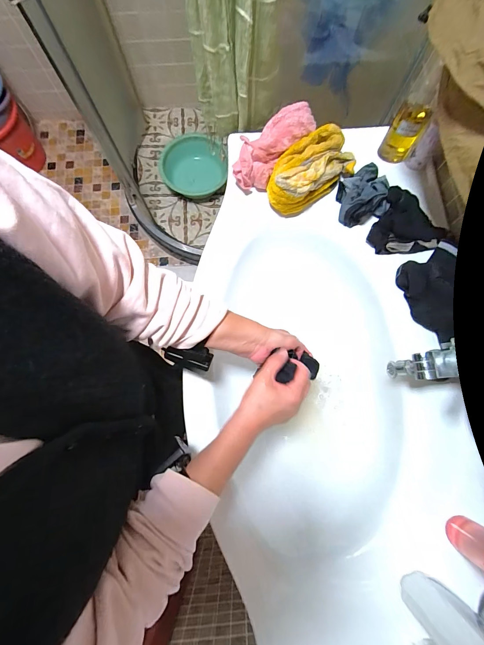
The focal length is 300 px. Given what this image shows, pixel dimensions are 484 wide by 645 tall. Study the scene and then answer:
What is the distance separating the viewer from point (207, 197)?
1594 mm

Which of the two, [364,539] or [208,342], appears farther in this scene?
[364,539]

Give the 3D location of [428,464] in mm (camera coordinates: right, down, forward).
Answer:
(332, 253, 528)

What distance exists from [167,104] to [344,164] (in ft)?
5.672

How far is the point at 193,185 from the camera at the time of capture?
5.073ft

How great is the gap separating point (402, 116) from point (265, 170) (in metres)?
0.279

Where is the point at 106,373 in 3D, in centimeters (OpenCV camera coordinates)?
(-12.7, 4.8, 27.8)

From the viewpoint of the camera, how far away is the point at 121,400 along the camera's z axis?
0.309 metres

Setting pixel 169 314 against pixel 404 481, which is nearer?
pixel 169 314

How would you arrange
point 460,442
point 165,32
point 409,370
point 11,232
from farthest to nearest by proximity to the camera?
point 165,32
point 460,442
point 409,370
point 11,232

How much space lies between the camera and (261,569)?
47.0cm

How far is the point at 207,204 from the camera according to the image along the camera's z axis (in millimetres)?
1603

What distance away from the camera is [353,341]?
0.633m

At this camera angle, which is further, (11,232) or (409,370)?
(409,370)

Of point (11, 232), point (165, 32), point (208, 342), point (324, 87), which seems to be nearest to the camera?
point (11, 232)

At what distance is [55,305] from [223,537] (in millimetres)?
455

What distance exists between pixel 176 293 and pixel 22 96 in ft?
6.880

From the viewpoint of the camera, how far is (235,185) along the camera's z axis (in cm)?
59.7

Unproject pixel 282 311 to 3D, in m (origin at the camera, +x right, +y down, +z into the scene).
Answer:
(0.084, -0.022, 0.613)

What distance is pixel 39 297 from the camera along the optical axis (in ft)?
0.670

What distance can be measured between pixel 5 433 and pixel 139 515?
0.201 metres

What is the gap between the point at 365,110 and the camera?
34.86 inches

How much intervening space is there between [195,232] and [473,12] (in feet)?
4.295
